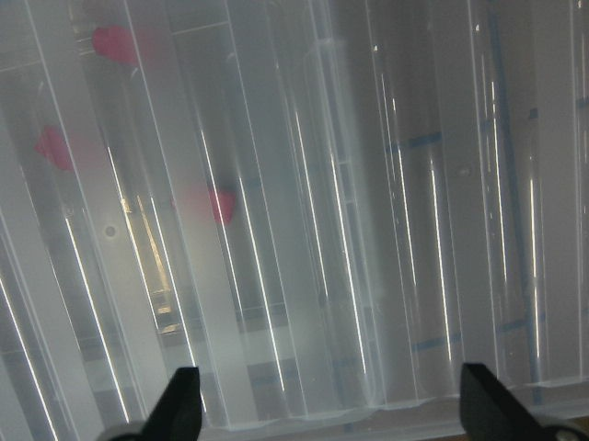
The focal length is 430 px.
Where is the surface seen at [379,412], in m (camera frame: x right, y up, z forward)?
(0.063, -0.156, 0.338)

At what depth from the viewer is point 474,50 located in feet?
0.898

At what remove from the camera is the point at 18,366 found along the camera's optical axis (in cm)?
32.9

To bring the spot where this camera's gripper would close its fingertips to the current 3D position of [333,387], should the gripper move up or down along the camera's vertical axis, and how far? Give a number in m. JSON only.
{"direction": "down", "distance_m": 0.073}

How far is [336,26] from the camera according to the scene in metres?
0.272

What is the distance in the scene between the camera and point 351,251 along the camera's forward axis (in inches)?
12.10

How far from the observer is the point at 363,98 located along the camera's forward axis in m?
0.282

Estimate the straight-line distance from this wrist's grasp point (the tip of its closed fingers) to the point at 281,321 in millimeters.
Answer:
163

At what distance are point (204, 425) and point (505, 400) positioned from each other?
0.284 meters

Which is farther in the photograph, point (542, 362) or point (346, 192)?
point (542, 362)

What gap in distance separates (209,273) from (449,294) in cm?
17.8

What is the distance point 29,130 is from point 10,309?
0.136 meters

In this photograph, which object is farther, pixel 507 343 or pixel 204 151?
pixel 507 343

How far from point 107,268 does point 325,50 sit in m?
0.216

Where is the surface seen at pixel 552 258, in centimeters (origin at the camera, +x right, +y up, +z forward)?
(18.3, -3.0, 30.8)

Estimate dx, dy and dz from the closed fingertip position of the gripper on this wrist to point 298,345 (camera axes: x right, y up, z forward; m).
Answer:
(-0.012, -0.038, 0.165)

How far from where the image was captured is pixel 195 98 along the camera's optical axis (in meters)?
0.282

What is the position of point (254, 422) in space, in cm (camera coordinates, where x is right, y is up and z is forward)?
(-3.7, -16.4, 34.0)

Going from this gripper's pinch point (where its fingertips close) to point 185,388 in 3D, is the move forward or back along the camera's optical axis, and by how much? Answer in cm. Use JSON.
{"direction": "back", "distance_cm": 3.1}

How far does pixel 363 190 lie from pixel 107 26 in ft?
0.652

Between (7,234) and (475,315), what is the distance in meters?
0.346

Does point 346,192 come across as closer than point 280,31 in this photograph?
No

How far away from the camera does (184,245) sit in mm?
305

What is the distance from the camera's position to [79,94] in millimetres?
280

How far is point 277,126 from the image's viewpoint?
0.939 feet
